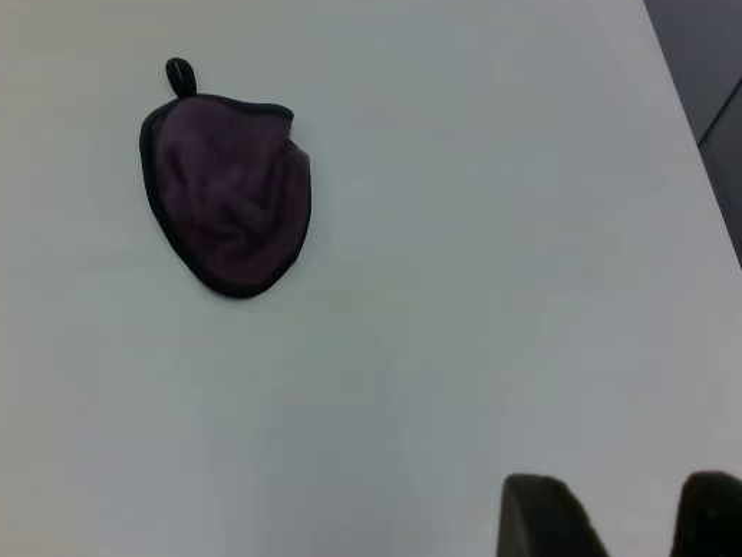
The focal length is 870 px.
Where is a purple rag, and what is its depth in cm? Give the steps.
Position in the image: (227, 194)
Edge pixels: (141, 149), (307, 225)
Apparent size = sqrt((307 - 141)^2 + (225 - 149)^2) = 183 px
Actual size: about 13.1 cm
Depth = focal length * actual size / apparent size = 870 * 13.1 / 183 = 62.3 cm
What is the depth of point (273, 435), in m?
0.51
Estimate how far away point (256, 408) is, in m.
0.52
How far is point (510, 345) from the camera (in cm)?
55.3
